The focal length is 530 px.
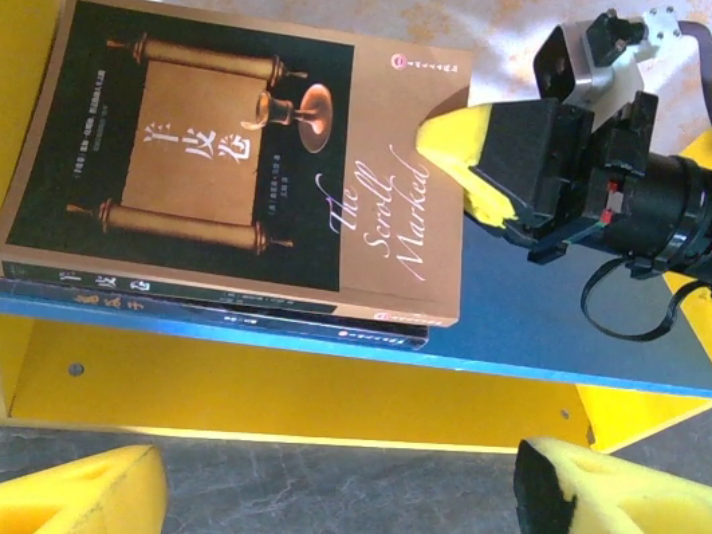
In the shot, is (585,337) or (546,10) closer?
(585,337)

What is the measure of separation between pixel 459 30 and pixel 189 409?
1.536 feet

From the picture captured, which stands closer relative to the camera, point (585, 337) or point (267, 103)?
point (267, 103)

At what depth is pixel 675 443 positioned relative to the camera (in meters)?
0.567

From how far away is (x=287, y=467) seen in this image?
371 millimetres

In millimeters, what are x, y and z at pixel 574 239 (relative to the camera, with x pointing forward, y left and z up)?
(271, -111, 14)

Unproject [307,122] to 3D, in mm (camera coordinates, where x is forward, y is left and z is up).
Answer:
(261, 24, 71)

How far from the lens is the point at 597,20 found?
0.283m

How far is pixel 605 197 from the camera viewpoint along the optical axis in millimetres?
239

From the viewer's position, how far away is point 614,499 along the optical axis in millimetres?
70

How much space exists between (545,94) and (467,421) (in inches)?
10.59

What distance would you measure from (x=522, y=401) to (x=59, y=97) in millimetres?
436

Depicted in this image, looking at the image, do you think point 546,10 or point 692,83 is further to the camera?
point 692,83

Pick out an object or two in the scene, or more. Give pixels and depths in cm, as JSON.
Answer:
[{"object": "brown book", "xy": [236, 177], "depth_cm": 24.5}]

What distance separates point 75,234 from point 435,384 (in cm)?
32.8

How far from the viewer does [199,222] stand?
234 mm

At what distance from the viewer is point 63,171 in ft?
0.733

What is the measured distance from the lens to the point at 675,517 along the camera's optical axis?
2.85 inches
